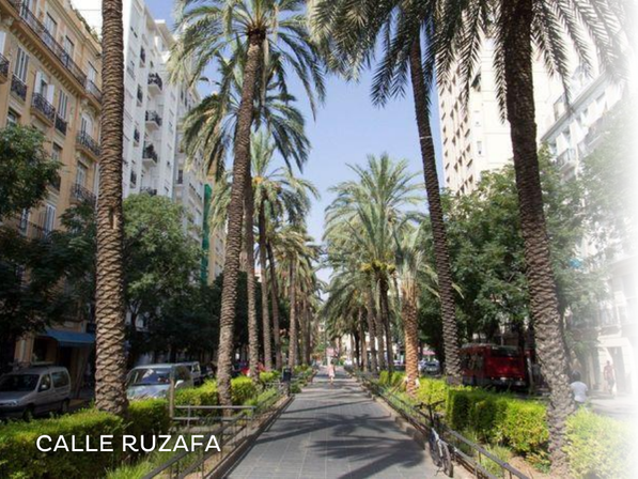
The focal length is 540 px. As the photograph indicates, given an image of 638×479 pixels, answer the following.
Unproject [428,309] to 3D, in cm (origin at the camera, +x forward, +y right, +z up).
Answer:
(3596, 720, -462)

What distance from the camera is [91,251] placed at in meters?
21.2

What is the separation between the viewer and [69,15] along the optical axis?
31374 millimetres

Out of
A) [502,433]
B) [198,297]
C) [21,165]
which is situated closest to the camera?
[502,433]

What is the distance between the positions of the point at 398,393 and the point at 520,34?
13649mm

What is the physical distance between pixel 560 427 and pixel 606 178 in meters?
15.9

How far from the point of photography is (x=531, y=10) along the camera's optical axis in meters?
10.0

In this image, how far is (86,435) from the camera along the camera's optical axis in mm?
7171

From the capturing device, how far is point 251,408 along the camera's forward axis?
13.6m

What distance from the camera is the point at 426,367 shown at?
5961cm

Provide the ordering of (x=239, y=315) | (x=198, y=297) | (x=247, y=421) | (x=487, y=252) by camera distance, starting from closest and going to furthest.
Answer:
(x=247, y=421), (x=487, y=252), (x=198, y=297), (x=239, y=315)

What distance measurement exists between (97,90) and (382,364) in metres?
25.1

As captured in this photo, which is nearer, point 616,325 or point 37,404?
point 37,404

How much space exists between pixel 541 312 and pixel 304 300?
53.9 meters

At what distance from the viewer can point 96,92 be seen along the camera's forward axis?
34546mm

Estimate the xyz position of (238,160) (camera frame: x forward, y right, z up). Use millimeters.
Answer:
(16706, -2458, 2409)

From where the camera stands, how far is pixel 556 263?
27956 mm

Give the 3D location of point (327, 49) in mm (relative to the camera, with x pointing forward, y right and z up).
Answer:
(16922, 266, 5894)

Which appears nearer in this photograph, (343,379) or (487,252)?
(487,252)

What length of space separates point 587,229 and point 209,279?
4930 centimetres

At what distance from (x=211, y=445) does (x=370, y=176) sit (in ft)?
70.8

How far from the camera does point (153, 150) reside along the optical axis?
49.5m
